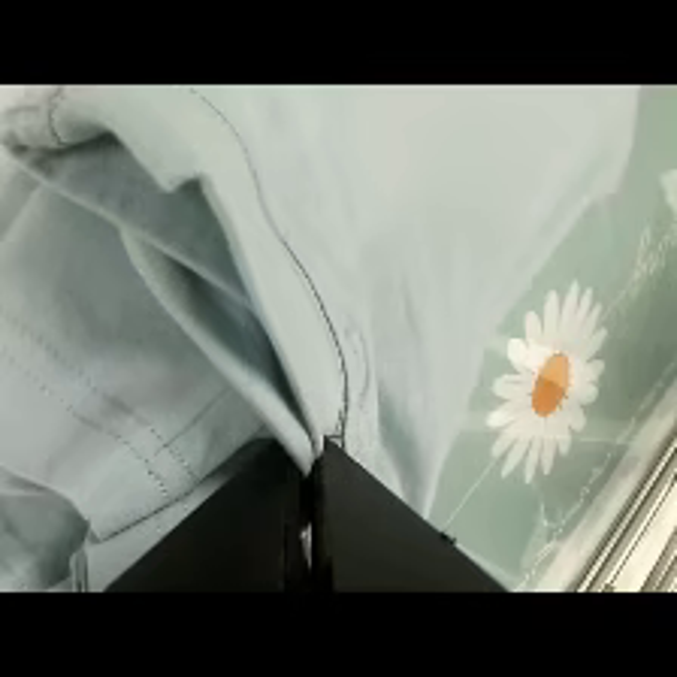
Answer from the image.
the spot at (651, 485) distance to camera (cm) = 56.6
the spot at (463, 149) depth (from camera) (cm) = 31.7
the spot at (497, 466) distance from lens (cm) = 40.8
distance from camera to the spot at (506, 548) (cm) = 44.2
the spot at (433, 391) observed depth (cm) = 34.6
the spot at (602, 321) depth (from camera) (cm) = 44.5
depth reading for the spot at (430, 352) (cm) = 33.9
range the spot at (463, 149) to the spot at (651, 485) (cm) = 37.2
